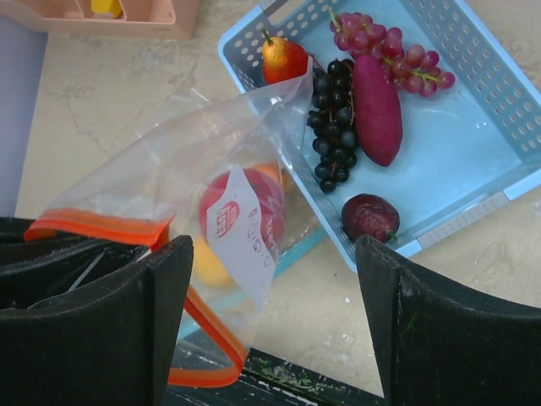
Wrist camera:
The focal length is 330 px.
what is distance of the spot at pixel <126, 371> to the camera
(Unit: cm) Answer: About 8.4 centimetres from the camera.
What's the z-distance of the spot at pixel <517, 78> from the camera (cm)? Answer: The spot at pixel <517, 78> sits about 27.3 centimetres away.
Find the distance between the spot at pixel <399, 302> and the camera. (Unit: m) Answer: About 0.098 metres.
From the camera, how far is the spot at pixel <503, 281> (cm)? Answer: About 34.4 centimetres from the camera.
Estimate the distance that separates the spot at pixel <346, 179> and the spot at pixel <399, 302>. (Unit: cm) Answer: Best guess: 29.5 centimetres.
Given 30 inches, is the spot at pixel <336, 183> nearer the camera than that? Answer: yes
